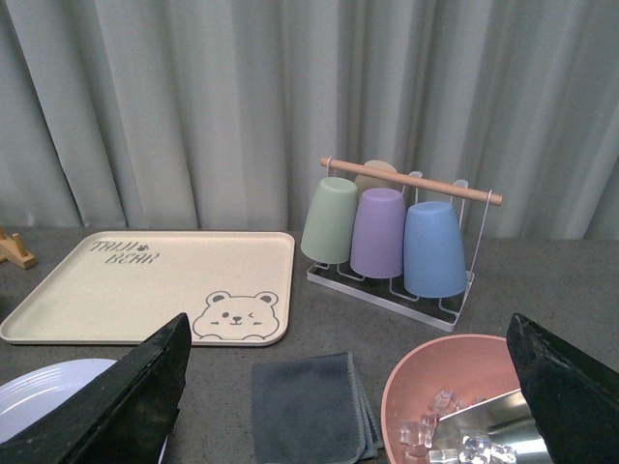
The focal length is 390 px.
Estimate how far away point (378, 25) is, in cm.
59.7
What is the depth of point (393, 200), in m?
0.486
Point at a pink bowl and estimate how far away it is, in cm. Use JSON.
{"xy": [467, 364], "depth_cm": 38.0}
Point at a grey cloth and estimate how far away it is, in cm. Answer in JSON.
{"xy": [312, 418], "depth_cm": 39.4}
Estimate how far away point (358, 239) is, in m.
0.520
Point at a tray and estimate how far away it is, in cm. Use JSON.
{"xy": [123, 282], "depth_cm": 60.3}
